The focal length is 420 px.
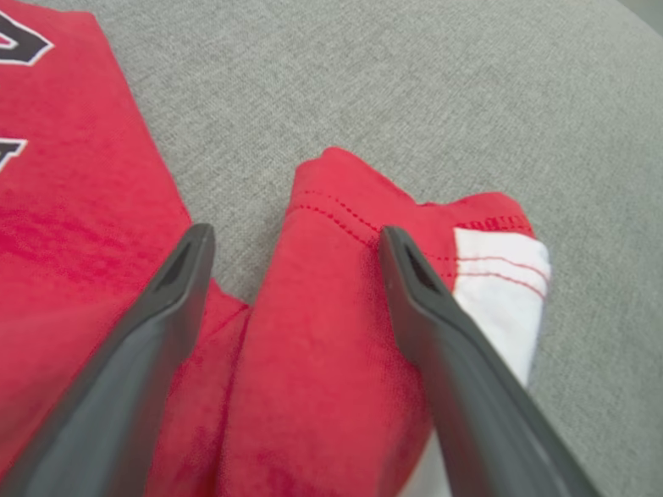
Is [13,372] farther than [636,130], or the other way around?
[636,130]

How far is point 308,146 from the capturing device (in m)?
0.141

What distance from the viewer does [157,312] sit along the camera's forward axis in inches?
2.95

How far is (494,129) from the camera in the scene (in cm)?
18.4

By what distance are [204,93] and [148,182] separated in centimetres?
5.0

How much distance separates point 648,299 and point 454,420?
16.5 centimetres

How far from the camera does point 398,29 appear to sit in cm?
19.1

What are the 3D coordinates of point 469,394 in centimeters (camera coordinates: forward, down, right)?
(6.7, 2.2, 2.1)

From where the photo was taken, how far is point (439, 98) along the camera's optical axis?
17.9 centimetres

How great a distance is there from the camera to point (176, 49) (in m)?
0.140

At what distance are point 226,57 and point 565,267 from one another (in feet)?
0.495

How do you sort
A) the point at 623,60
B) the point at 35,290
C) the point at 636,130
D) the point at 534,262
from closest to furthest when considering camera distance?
1. the point at 35,290
2. the point at 534,262
3. the point at 636,130
4. the point at 623,60

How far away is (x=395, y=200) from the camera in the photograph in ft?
0.428

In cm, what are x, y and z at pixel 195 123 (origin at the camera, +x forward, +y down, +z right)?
(12.9, -4.1, -4.4)

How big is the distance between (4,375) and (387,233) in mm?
86

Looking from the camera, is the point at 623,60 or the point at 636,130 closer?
the point at 636,130

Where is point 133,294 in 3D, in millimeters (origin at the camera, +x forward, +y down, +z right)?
(94, 11, -47)

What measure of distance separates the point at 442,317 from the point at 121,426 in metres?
0.056

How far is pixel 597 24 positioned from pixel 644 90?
0.185ft

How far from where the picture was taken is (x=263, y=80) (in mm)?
147

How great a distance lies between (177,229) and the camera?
104mm

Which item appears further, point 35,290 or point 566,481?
point 35,290

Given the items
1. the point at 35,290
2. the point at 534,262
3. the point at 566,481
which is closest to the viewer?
the point at 566,481
